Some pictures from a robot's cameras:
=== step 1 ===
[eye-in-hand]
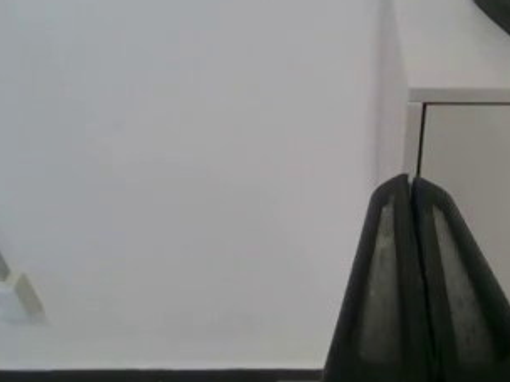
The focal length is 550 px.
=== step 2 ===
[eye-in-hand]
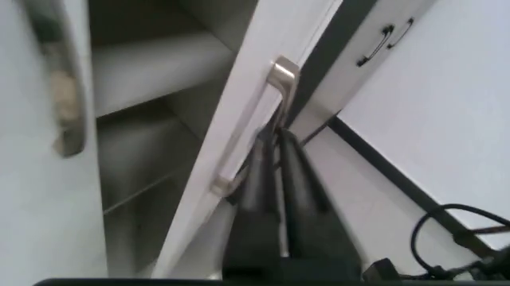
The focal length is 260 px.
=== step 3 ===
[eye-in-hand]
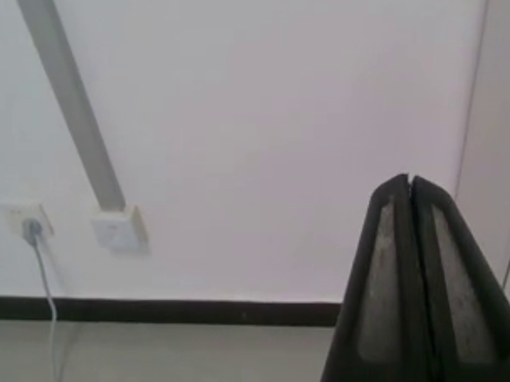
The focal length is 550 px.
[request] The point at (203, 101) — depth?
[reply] About 73.3 centimeters.
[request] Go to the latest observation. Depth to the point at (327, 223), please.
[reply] About 83.2 centimeters from the camera.
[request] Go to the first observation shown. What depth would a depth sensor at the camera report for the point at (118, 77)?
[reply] Roughly 60.1 centimeters.
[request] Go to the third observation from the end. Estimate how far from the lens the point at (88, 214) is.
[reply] Somewhere near 71.6 centimeters.
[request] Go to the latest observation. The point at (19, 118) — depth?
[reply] Roughly 79.8 centimeters from the viewpoint.
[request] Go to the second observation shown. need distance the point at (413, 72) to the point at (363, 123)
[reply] 29.8 centimeters
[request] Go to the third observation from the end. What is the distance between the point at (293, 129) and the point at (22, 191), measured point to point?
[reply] My estimate is 33.5 centimeters.
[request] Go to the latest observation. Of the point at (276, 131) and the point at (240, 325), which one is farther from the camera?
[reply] The point at (240, 325).
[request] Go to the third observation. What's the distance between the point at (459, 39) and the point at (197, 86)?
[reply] Close to 32.9 centimeters.
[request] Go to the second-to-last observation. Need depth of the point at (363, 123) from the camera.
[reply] I'd say 119.7 centimeters.
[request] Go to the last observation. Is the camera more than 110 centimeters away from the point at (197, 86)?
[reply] no
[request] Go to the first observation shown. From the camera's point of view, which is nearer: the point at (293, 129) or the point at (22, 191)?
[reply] That would be the point at (293, 129).
